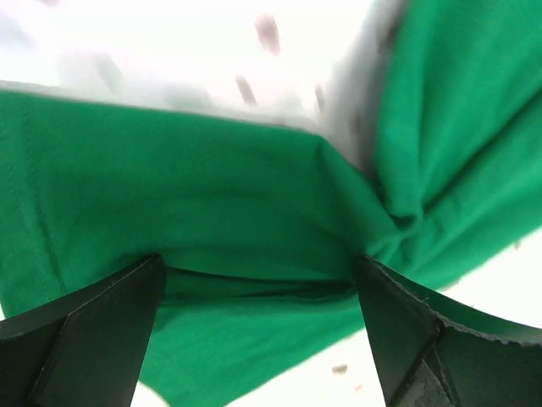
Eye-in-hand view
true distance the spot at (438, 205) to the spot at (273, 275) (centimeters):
8
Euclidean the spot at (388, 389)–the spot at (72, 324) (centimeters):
10
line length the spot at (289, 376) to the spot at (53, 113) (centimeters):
21
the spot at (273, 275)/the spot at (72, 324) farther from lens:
spot at (273, 275)
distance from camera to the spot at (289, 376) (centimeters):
23
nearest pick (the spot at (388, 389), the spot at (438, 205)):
spot at (388, 389)
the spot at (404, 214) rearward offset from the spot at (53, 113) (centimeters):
4
